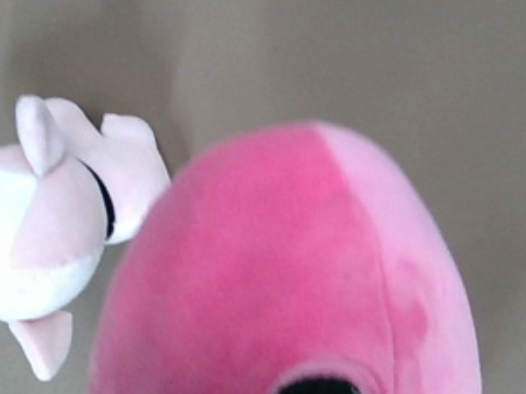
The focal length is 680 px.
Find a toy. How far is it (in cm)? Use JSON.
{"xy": [284, 368], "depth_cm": 16.4}
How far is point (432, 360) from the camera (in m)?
0.18
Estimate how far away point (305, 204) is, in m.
0.19
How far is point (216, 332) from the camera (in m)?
0.18
